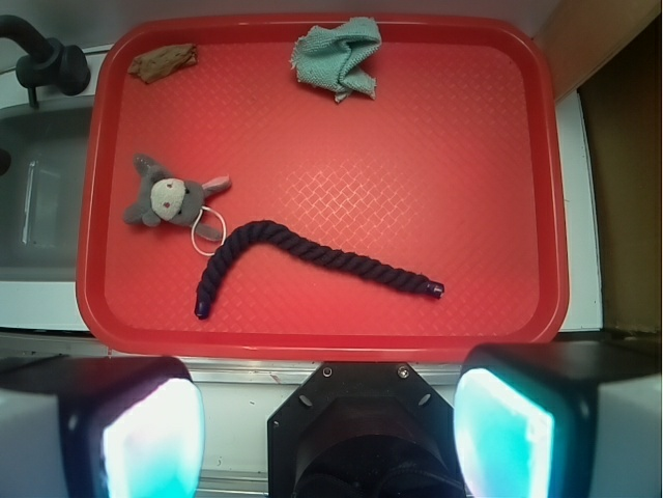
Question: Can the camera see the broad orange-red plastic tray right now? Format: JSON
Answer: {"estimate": true}

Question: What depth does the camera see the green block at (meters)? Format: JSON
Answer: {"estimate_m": null}

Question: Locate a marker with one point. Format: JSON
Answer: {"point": null}

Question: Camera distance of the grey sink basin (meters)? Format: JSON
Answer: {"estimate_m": 0.331}

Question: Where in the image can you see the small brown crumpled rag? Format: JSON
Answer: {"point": [163, 62]}

